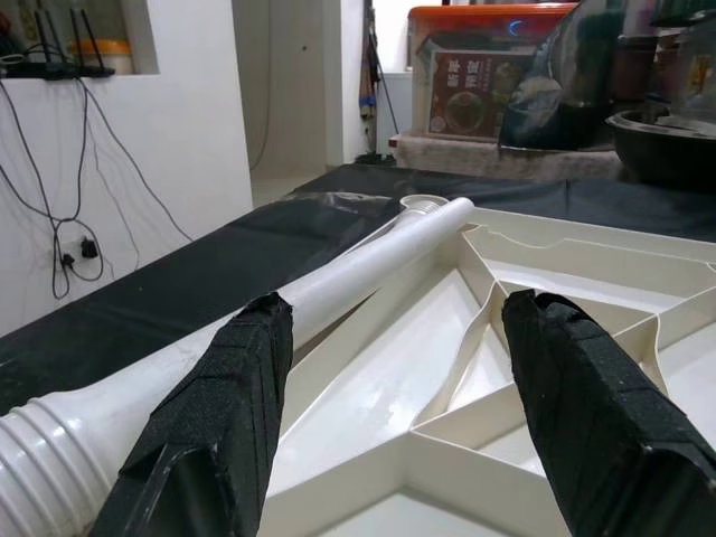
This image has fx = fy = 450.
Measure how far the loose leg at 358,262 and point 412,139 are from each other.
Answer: 83.7 centimetres
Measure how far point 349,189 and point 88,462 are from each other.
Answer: 53.6 centimetres
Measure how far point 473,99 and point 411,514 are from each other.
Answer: 95.8 centimetres
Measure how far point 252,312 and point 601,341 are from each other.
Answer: 6.7 centimetres
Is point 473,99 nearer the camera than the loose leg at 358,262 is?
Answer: no
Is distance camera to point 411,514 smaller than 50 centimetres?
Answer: yes
